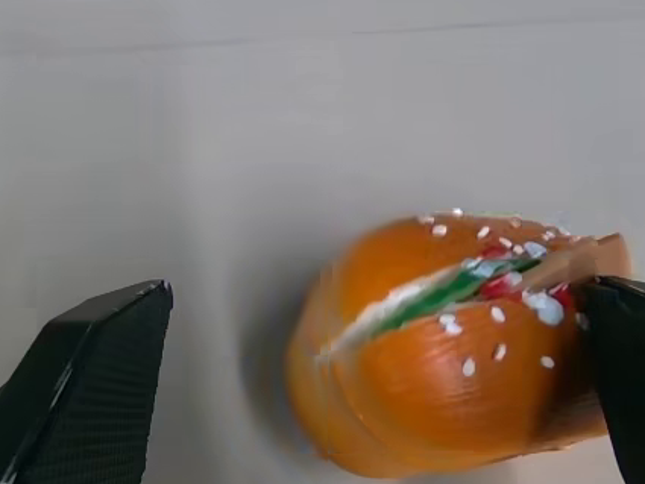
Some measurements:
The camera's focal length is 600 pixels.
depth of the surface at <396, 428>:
4 inches
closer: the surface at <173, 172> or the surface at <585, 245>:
the surface at <585, 245>
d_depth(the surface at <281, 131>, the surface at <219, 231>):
1 inch
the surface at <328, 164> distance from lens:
7 inches
